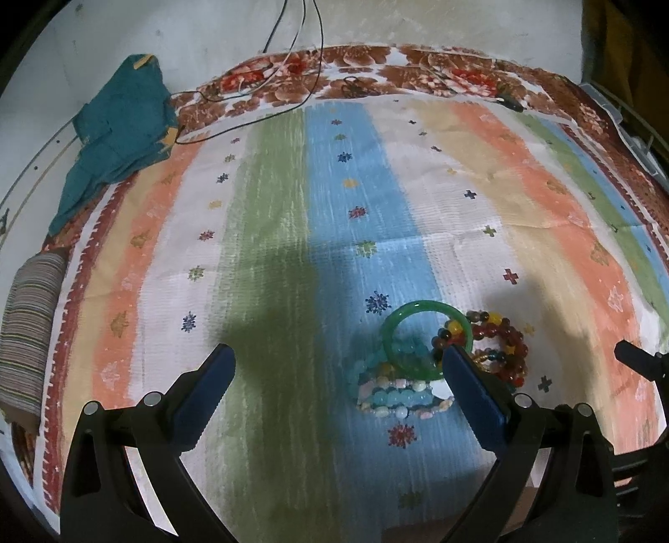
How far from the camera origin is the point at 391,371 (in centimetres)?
19.6

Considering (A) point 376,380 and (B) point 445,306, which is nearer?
(A) point 376,380

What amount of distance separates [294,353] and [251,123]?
0.474 m

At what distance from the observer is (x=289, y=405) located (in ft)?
0.605

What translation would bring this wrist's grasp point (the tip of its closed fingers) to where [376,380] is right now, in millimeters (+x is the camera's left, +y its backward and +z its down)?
(-30, -57, 47)

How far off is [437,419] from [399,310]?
102 millimetres

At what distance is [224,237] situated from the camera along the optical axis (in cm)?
28.6

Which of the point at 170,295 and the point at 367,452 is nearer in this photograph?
the point at 367,452

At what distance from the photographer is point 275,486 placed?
145 millimetres

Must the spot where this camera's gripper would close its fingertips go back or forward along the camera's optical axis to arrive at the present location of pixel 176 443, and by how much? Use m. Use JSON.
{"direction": "back", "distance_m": 0.077}

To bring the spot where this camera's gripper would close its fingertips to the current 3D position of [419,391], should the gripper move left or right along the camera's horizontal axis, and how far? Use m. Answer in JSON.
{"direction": "right", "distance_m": 0.062}

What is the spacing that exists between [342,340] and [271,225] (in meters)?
0.158

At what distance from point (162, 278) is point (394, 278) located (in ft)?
0.878

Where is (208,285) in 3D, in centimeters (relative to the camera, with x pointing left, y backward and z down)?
(14.0, -25.0, 1.0)

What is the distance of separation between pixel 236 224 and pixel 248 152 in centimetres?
17.1

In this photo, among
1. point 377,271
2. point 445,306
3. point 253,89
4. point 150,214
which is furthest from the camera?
point 253,89

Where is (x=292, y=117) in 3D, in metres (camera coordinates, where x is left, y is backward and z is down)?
(0.094, -0.440, -0.317)

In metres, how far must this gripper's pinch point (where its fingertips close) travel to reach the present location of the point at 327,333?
0.090

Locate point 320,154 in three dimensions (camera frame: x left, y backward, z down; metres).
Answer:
(0.027, -0.356, -0.183)

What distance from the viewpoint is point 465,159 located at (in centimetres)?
33.0

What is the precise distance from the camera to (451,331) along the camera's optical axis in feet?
0.668

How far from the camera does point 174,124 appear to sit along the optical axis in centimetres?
50.2

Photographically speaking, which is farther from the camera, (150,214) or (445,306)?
(150,214)

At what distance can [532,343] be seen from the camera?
0.187 meters

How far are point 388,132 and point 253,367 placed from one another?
1.301 ft

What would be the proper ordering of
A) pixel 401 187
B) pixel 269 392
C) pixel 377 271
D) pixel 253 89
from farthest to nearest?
pixel 253 89 > pixel 401 187 > pixel 377 271 > pixel 269 392

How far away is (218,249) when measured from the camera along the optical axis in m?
0.276
